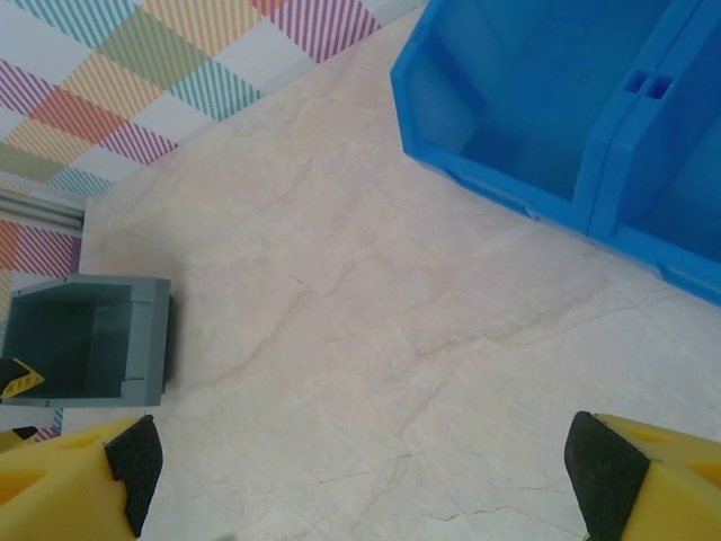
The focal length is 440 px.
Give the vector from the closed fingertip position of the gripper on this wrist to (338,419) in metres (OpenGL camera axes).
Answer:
(-0.017, -0.100, -0.311)

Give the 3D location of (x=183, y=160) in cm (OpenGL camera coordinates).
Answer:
(-25.0, 16.2, -64.0)

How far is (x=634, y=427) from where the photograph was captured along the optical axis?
0.082m

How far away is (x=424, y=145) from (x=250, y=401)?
1.037 ft

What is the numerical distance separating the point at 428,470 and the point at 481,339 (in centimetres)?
11.2

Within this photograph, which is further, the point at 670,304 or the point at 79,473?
the point at 670,304

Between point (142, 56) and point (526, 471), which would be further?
point (142, 56)

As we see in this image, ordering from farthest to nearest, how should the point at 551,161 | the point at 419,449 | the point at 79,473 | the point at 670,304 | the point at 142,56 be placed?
the point at 142,56, the point at 419,449, the point at 551,161, the point at 670,304, the point at 79,473

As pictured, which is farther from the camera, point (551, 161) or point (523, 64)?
point (523, 64)

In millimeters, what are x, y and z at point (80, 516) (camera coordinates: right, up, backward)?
(-43, -38, -68)

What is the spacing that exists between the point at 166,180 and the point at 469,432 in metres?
0.553

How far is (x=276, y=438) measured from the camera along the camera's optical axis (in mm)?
443

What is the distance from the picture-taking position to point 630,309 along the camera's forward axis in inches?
11.42

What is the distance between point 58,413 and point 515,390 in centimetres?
78.0

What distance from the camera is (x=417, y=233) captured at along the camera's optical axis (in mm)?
394

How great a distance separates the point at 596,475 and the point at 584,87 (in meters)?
0.331

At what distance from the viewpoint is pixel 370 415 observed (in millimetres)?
386

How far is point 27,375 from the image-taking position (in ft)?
1.634

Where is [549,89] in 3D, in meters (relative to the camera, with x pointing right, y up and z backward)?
(0.153, 0.144, -0.346)

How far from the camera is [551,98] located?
34.4cm

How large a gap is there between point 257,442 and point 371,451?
140 millimetres

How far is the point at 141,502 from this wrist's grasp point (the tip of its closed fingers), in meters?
0.045

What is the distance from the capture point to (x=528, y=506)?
11.92 inches

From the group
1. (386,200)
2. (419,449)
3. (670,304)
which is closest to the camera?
(670,304)

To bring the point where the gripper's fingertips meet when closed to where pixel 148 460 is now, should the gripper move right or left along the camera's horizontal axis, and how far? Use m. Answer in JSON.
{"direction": "left", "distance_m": 0.043}

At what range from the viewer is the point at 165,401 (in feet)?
1.830

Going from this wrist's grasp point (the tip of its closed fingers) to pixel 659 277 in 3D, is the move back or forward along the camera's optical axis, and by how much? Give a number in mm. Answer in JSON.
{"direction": "forward", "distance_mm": 168}
